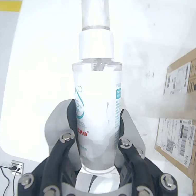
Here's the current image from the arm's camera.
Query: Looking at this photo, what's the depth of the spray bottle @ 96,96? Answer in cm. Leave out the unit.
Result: 9.0
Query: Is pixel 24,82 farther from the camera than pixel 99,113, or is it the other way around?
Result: pixel 24,82
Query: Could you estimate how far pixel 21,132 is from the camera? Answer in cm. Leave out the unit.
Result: 35.4
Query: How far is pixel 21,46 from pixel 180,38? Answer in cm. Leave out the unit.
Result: 45.1
